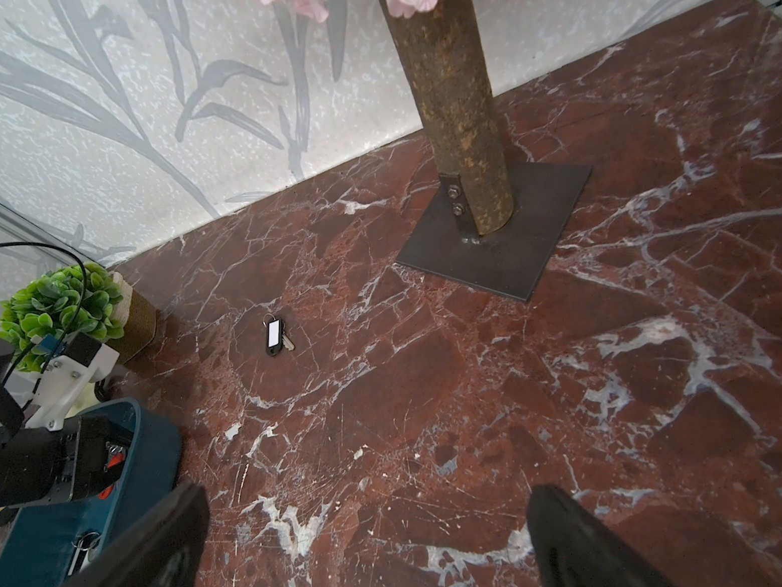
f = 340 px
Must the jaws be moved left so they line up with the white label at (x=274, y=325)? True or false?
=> True.
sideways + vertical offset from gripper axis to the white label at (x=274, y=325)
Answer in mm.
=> Left: 113 millimeters and down: 116 millimeters.
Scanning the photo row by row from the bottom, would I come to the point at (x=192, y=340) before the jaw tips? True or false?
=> False.
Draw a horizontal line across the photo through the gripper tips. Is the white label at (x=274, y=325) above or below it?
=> Above.
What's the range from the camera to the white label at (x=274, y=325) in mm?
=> Approx. 408 millimeters.
